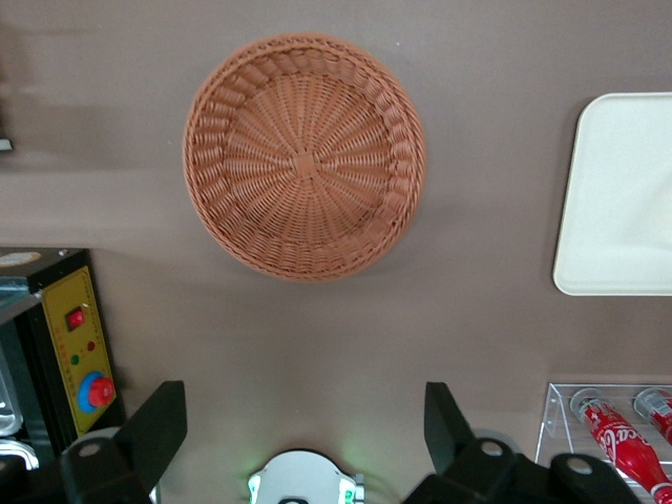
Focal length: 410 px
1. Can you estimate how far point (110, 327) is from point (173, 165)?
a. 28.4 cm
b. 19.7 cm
a.
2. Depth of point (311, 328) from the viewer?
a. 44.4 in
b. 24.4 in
b.
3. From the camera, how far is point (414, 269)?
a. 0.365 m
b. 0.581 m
b.
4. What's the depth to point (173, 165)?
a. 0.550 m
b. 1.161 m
a.
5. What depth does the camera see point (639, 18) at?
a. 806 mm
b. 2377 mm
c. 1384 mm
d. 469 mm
d.
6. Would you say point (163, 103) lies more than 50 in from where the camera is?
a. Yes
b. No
b.
